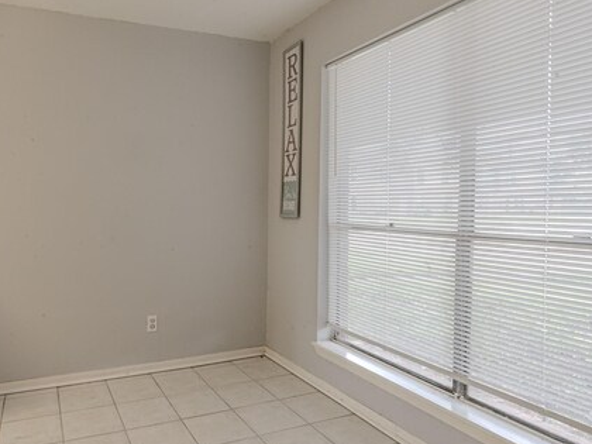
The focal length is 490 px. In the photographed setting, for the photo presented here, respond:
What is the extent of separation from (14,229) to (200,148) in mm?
1369

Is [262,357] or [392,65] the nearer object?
[392,65]

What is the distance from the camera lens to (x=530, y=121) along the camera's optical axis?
1.94 meters

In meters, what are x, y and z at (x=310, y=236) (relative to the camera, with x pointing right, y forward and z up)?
(0.09, 3.28, -0.10)

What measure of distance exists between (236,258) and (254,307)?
42 centimetres

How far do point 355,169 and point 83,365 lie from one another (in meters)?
2.22

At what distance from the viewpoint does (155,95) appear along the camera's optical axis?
11.2ft

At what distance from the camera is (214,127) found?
11.9 feet

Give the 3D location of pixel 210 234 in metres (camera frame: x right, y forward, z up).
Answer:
(-0.65, 3.62, -0.10)

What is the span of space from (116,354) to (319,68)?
7.77 feet

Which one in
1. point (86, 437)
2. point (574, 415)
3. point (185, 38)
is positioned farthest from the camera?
point (185, 38)

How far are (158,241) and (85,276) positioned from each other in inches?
21.7

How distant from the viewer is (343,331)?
9.94 feet

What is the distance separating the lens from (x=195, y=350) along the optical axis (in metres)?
3.56

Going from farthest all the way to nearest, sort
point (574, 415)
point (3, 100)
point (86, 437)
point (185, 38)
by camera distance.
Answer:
point (185, 38)
point (3, 100)
point (86, 437)
point (574, 415)

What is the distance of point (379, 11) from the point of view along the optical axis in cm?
269

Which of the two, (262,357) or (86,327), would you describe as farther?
(262,357)

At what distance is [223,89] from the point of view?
365 cm

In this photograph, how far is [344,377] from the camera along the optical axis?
2901 mm

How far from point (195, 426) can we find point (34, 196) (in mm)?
1774

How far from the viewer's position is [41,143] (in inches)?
120

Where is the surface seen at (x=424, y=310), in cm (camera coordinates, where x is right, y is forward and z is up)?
(61, 239, -43)

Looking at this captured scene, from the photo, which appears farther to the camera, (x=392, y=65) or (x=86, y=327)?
(x=86, y=327)
